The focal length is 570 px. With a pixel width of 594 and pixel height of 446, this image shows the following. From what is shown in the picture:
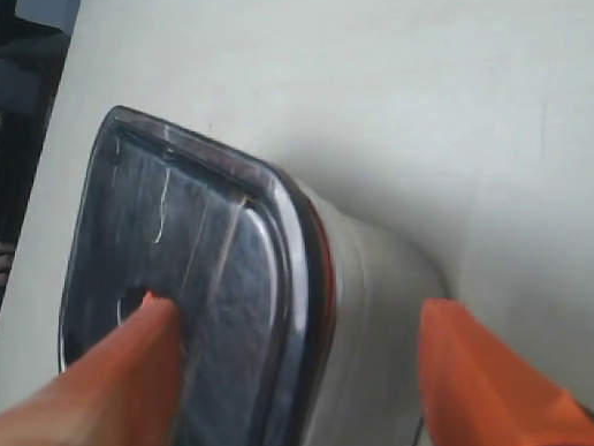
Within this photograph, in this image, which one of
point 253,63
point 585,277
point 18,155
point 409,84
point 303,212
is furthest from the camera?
point 18,155

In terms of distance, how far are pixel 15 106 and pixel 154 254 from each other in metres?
1.900

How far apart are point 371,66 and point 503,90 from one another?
0.244 ft

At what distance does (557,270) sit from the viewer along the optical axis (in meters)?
0.167

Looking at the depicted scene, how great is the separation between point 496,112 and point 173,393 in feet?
0.465

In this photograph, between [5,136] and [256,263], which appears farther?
[5,136]

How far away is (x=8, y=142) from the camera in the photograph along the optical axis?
1468 mm

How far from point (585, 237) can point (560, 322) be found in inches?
0.99

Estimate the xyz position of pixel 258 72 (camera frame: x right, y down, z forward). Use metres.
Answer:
(-0.023, -0.091, 0.337)

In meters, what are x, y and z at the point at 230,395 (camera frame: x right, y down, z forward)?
(-0.016, 0.043, 0.145)

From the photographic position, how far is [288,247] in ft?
0.449

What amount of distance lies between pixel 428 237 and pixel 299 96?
4.82 inches

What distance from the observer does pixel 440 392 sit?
0.104 m

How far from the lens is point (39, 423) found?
0.073 meters

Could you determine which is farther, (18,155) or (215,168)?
(18,155)

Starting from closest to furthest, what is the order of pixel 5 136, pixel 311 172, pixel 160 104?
pixel 311 172
pixel 160 104
pixel 5 136

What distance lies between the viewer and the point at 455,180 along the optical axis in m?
0.203

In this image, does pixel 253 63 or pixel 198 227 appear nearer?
pixel 198 227

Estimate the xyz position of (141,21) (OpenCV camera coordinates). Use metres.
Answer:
(-0.151, -0.195, 0.544)

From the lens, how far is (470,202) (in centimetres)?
19.6

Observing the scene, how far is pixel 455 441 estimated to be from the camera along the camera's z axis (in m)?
0.098

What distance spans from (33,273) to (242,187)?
25.55 inches

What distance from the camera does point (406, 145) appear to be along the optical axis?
8.88 inches
